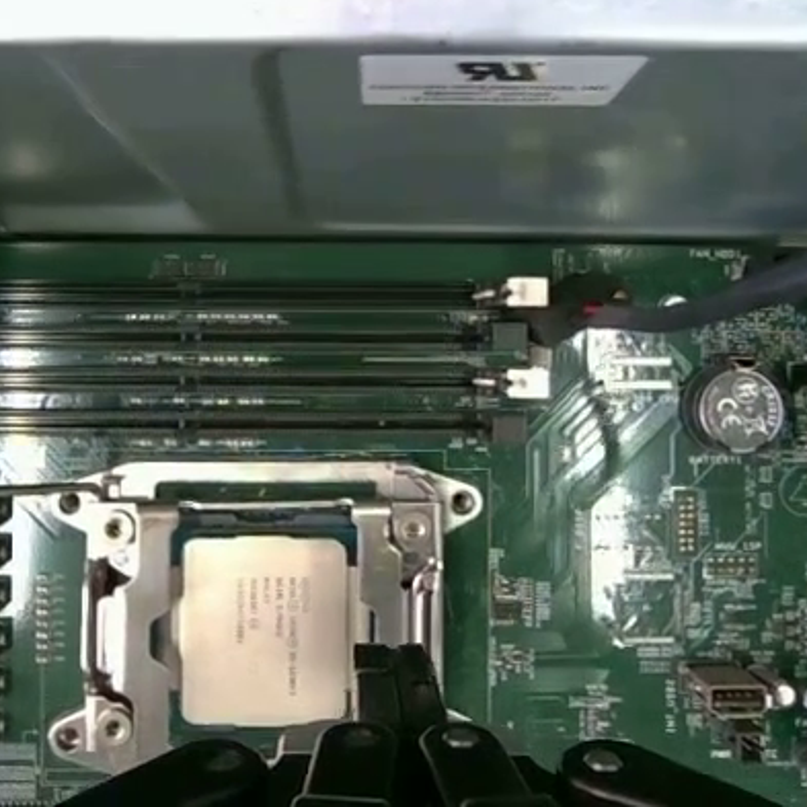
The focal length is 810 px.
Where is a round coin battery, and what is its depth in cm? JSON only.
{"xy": [734, 409], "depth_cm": 19.2}
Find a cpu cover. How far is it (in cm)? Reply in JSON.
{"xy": [120, 598], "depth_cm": 18.2}
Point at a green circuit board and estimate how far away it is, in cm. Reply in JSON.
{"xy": [629, 518], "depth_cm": 19.7}
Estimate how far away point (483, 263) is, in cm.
19.7
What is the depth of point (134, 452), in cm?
19.5
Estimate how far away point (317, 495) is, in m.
0.193
